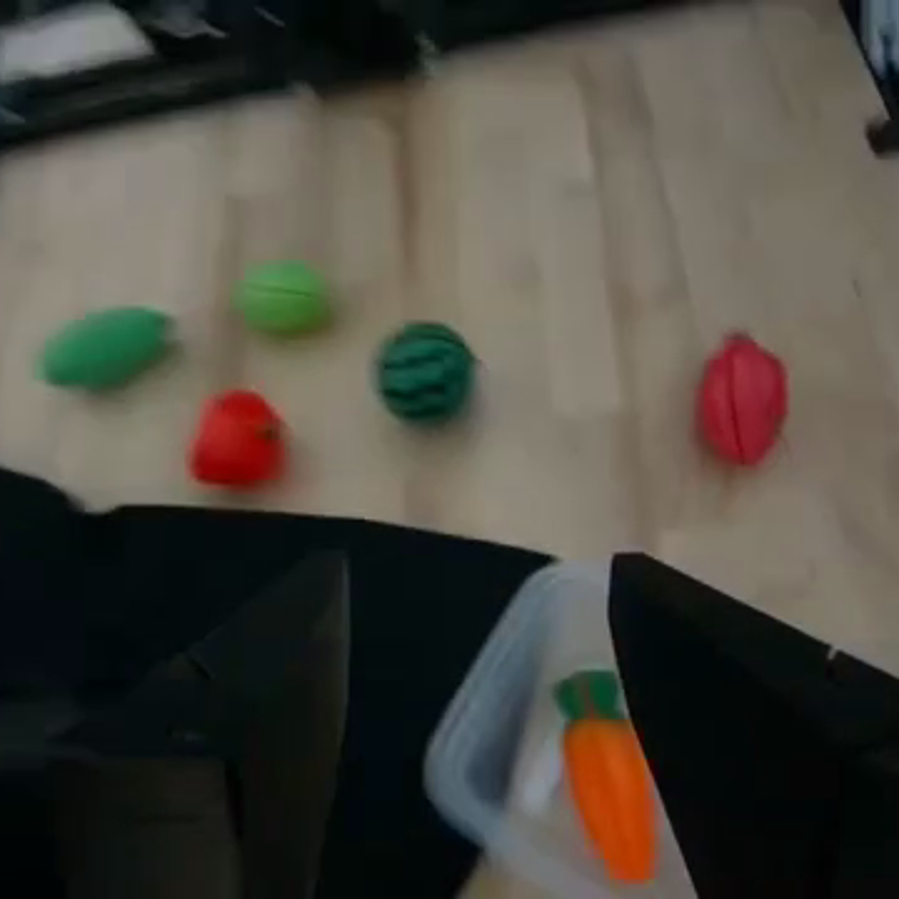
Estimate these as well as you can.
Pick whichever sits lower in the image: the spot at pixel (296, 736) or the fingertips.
The spot at pixel (296, 736) is lower in the image.
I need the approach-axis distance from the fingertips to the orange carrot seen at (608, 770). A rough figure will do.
20 cm more.
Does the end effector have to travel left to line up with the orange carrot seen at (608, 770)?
no
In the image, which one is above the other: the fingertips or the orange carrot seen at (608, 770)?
The fingertips appear above the orange carrot seen at (608, 770) in the image.
